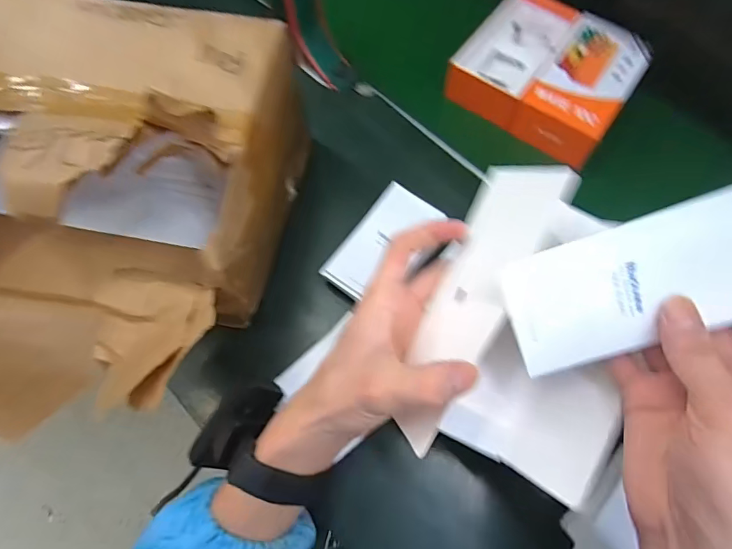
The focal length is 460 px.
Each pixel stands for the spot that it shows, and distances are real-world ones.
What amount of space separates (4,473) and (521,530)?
114.6 centimetres

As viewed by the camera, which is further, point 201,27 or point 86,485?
point 86,485

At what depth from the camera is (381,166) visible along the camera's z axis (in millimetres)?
539

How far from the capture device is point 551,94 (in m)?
0.510

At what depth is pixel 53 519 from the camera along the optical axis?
1.068m

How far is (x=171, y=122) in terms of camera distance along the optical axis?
1.144 feet

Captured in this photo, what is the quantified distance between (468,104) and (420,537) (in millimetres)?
472

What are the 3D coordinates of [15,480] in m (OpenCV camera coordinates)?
(-0.752, 0.443, 1.062)

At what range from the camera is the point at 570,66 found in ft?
1.752

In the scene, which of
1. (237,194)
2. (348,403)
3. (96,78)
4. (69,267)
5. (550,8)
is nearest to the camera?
(348,403)

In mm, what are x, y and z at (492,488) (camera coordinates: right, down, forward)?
(114, 190, 409)

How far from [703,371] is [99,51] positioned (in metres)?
0.501

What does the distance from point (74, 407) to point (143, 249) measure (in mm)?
748

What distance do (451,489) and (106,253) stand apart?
0.441 meters

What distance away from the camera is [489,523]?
409 mm

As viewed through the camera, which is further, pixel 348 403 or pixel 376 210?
pixel 376 210

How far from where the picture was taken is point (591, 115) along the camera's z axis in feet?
1.634

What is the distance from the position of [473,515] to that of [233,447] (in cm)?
23.6

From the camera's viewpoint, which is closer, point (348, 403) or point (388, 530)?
point (348, 403)

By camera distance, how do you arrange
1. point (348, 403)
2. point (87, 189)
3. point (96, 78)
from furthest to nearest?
point (87, 189) → point (96, 78) → point (348, 403)

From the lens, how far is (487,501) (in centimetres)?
41.1

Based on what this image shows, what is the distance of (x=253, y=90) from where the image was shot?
0.384m

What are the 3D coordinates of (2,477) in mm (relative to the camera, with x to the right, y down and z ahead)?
(-778, 434, 1060)
